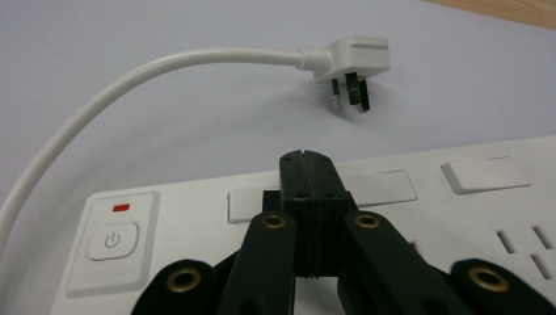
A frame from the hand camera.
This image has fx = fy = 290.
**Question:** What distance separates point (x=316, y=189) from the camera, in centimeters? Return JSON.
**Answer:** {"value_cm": 7.9}

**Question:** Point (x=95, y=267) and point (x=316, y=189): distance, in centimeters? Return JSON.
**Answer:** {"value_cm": 8.6}

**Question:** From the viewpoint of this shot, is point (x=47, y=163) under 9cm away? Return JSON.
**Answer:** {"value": false}

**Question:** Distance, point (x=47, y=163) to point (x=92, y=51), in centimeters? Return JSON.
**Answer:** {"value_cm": 14.5}

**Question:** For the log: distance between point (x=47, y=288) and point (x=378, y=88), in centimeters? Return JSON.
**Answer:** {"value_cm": 20.1}

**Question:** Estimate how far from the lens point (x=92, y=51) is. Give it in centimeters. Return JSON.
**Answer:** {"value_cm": 23.2}

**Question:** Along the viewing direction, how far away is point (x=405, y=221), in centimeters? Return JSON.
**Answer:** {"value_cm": 10.4}

